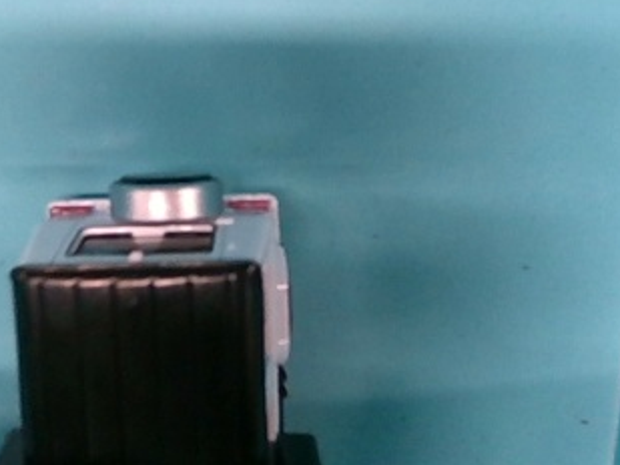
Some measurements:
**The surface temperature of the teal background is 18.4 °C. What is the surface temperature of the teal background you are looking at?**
The teal background's surface temperature is 18.4 °C.

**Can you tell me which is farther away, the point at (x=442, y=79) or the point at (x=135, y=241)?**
The point at (x=442, y=79).

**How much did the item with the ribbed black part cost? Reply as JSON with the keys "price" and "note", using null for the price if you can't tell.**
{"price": null, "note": "I can't tell the price from the photo."}

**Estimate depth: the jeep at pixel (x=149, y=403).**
About 131 millimetres.

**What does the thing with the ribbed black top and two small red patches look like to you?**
A toy vehicle, possibly a jeep

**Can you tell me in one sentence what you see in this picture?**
I see a pale grey object that looks like a toy vehicle, with a ribbed black top and small red patches at one end, against a plain teal surface.

